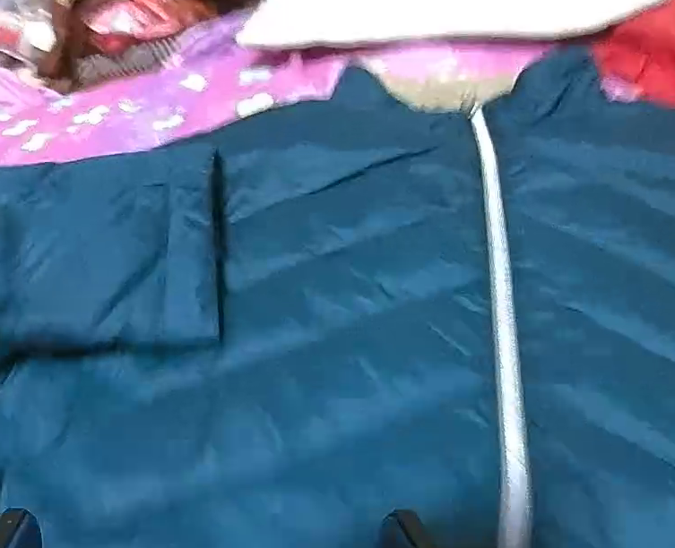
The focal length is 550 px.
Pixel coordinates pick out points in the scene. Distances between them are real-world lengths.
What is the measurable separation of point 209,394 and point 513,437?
0.120m

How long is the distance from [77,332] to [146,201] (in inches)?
3.31

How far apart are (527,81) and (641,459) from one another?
25.2cm

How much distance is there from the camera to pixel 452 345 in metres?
0.225

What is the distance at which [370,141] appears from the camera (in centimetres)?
32.6

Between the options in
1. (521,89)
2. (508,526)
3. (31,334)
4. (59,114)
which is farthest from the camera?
(59,114)

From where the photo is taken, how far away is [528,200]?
284 mm

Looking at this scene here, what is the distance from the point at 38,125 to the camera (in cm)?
54.8

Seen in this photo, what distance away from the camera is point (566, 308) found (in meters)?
0.231

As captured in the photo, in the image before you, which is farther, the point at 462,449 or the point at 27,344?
the point at 27,344

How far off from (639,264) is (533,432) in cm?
11.0

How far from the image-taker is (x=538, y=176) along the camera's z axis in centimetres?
29.4

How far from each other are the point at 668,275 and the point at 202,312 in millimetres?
220

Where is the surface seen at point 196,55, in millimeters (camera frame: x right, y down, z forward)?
(-153, -268, 617)

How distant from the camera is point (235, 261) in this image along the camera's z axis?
273 millimetres

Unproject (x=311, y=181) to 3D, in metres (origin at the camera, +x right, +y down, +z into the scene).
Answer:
(-0.013, -0.052, 0.311)

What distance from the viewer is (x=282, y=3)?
51.8 cm

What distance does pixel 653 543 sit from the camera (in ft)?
0.476

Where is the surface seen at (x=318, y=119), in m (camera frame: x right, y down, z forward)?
(-0.008, -0.099, 0.346)

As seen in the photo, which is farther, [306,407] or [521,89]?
[521,89]

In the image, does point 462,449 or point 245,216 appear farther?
point 245,216

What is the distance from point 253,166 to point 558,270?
0.179 metres

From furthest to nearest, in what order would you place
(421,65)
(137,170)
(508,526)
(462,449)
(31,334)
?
(421,65), (137,170), (31,334), (462,449), (508,526)
